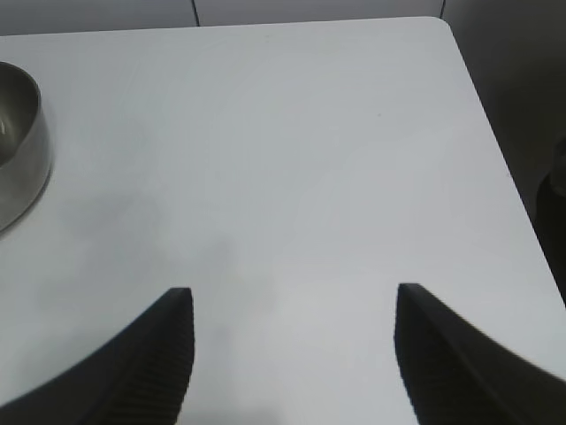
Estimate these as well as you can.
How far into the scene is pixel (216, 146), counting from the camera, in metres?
0.481 metres
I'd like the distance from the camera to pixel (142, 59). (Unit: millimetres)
585 millimetres
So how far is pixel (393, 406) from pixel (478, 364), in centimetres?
26.0 centimetres
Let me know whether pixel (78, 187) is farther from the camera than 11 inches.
yes
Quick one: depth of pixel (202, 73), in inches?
22.3 inches
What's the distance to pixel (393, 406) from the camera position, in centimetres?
31.2 centimetres
